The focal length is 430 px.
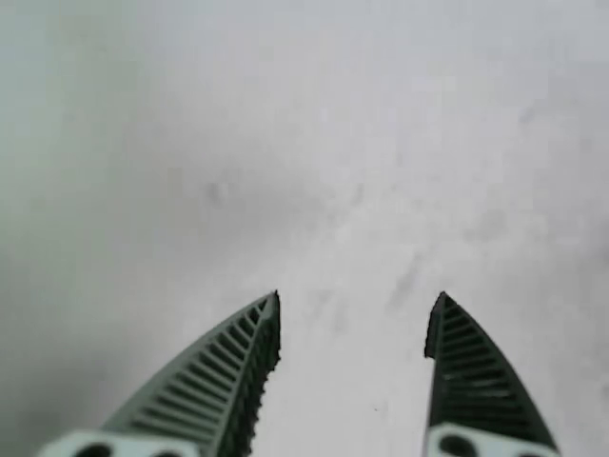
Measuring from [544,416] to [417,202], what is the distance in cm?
10.5

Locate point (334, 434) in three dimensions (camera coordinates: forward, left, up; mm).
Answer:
(187, -13, -89)

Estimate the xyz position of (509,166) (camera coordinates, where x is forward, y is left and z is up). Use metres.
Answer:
(0.192, -0.091, 0.028)

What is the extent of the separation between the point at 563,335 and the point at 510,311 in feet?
0.079

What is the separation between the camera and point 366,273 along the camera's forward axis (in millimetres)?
192

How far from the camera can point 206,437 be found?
0.079m

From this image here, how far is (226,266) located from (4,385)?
0.118 m

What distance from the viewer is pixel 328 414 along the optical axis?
18.8cm

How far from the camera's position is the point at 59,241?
0.665 feet

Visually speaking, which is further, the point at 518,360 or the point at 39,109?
the point at 39,109

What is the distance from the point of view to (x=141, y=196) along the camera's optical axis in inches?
7.93

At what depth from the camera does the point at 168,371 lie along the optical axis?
0.304ft

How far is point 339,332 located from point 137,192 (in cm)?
11.3

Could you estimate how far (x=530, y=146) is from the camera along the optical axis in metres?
0.192

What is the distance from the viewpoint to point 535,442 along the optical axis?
7.5 cm

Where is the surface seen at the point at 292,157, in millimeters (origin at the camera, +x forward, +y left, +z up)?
(198, 6, 33)

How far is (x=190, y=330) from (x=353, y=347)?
2.90 inches

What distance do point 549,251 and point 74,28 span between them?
0.800 feet

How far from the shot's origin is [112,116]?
205 mm

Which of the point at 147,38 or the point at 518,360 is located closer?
the point at 518,360
